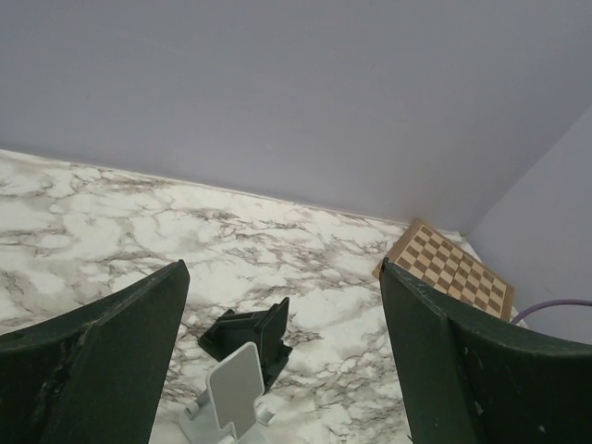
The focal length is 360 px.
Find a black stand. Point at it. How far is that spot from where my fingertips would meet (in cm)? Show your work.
Where the fingertips would meet: at (282, 272), depth ≈ 14.9 cm
Black stand: at (233, 330), depth ≈ 46.8 cm
Ahead = object depth - fingertip depth = 46.8 - 14.9 = 31.9 cm
Right of the fingertips ≈ -7.8 cm
Down from the fingertips ≈ 11.6 cm
Distance = √(ahead² + right² + down²) = √(31.9² + (-7.8)² + 11.6²) = 34.8 cm
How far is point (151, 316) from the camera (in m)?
0.114
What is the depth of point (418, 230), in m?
0.889
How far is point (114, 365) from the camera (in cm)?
9.2
